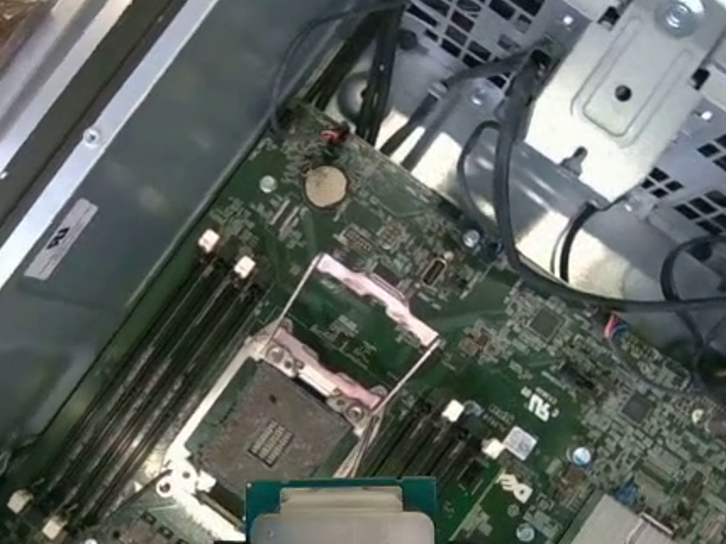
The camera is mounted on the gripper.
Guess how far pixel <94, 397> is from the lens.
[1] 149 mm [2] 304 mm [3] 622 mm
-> 2
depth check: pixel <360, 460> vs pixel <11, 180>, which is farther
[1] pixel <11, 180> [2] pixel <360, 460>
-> 2
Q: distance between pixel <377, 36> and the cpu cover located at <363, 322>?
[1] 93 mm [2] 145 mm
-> 2
